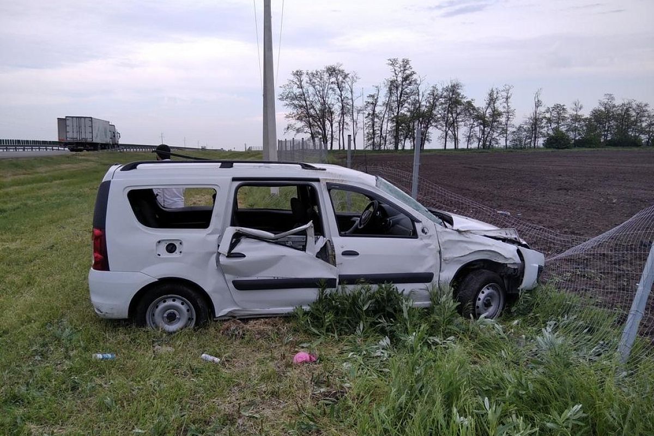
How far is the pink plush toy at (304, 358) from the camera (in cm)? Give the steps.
Opposite edges: (292, 359), (316, 357)
True span ~ 19.1 cm
Apparent span = sqrt((316 - 292)**2 + (359 - 357)**2) = 24 px
Focal length ~ 480 px
Distance from the camera = focal length * true span / apparent span = 480 * 19.1 / 24 = 382.0 cm
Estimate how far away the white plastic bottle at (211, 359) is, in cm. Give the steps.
Opposite edges: (200, 355), (220, 362)
True span ~ 17.0 cm
Apparent span = sqrt((220 - 200)**2 + (362 - 355)**2) = 21 px
Distance from the camera = focal length * true span / apparent span = 480 * 17.0 / 21 = 388.6 cm
